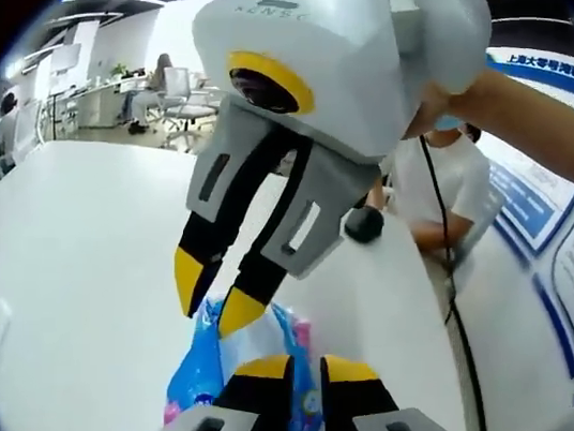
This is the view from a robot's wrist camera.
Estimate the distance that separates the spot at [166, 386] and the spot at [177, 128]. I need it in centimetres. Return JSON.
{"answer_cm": 293.4}
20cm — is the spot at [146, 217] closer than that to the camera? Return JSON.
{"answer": false}
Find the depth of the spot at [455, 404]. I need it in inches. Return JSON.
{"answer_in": 5.5}
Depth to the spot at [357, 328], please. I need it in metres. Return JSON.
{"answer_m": 0.219}
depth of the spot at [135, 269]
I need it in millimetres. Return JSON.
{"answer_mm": 207}
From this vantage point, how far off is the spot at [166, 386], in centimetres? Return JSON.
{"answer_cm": 12.6}
